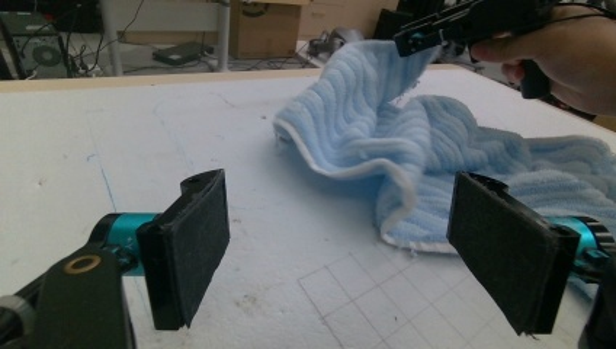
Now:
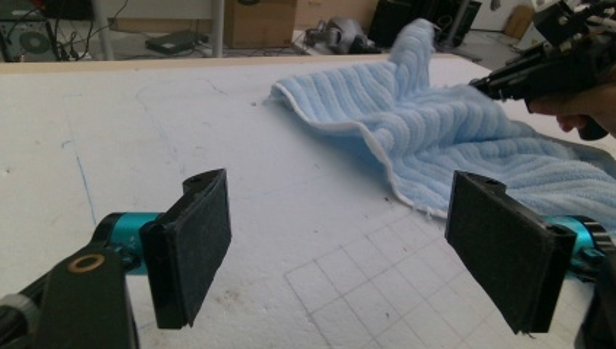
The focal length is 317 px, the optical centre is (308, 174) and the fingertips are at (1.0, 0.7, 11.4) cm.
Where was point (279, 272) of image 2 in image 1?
[293, 278]
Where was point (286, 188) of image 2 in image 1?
[297, 198]
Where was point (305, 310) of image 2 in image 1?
[319, 313]
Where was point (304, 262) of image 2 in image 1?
[316, 268]
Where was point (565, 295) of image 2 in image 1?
[567, 300]
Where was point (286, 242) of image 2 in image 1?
[299, 249]
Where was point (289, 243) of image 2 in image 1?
[302, 250]
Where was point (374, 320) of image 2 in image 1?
[383, 323]
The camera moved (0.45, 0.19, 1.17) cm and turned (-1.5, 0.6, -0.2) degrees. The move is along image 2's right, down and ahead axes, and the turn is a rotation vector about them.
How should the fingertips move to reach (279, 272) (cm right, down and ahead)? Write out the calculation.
Same point in image 1: (293, 278)
Lens distortion: small
Without the rotation = (293, 278) rotated by (1.5, -0.6, 0.2) degrees = (289, 269)
Shift in x = 289 - 279 = 10 px
Pixels from centre = 289 - 308 = -19 px
Depth = (focal length * move right - pixels from centre * move ahead) / shift = (317 * 0.45 - (-19) * 1.17) / 10 = (142.65 - (-22.23)) / 10 = 164.88 / 10 = 16.5 cm
Right of the camera = (x - centre x) * depth / focal length = (279 - 308) * 16.5 / 317 = -1.5 cm
Down from the camera = (y - centre y) * depth / focal length = (272 - 174) * 16.5 / 317 = 5.1 cm
Offset = (right, down, depth) - fingertips = (-1.5, 5.1, 16.5) - (1.0, 0.7, 11.4) = (-2.5, 4.4, 5.1) cm
Between the fingers? no
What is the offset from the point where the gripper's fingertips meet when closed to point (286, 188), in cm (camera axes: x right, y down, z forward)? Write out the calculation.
Same point in image 1: (297, 198)
Lens distortion: small
Without the rotation = (297, 198) rotated by (1.5, -0.6, 0.2) degrees = (294, 190)
Shift in x = 294 - 286 = 8 px, too small to triangulate
Depth by eye: about 21.4 cm
Right of the camera = (x - centre x) * depth / focal length = (286 - 308) * 21.4 / 317 = -1.5 cm
Down from the camera = (y - centre y) * depth / focal length = (188 - 174) * 21.4 / 317 = 0.9 cm
Offset = (right, down, depth) - fingertips = (-1.5, 0.9, 21.4) - (1.0, 0.7, 11.4) = (-2.5, 0.2, 10.0) cm
Between the fingers? no
